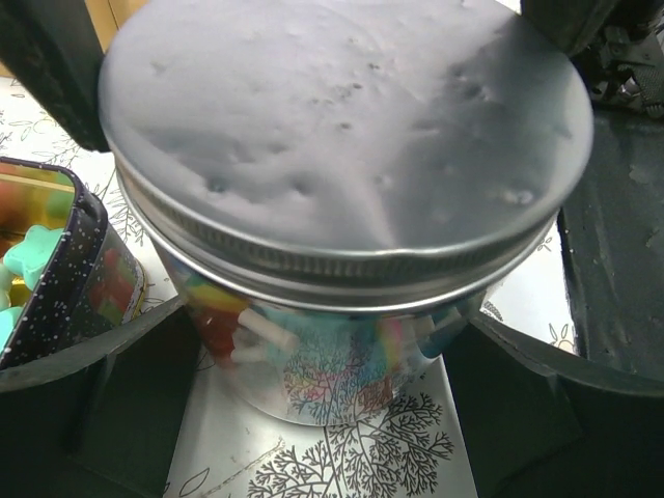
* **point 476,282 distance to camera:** 0.061 metres.
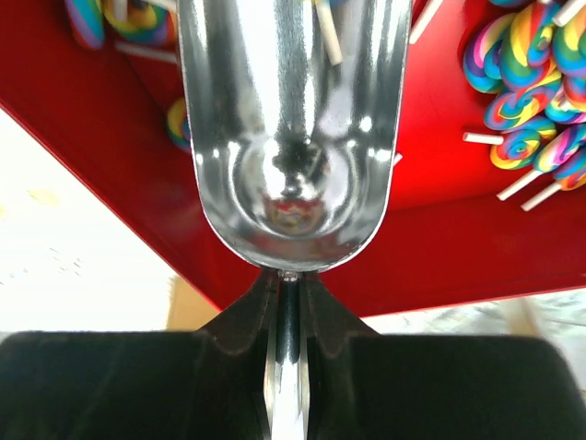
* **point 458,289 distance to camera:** 0.141 metres.
